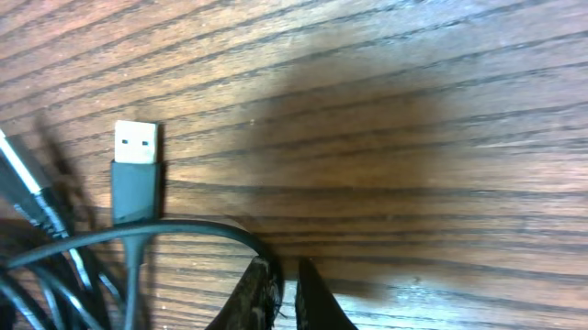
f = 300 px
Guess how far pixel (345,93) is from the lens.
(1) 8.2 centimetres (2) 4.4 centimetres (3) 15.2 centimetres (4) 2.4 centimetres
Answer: 1
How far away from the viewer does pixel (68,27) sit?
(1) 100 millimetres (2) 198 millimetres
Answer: 1
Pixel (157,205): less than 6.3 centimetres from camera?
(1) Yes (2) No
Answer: 2
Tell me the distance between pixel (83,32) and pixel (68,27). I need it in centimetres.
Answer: 0.6 centimetres.
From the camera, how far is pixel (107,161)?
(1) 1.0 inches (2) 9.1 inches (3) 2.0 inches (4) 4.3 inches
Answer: 4
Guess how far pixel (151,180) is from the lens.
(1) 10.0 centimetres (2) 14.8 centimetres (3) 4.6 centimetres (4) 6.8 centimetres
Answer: 1
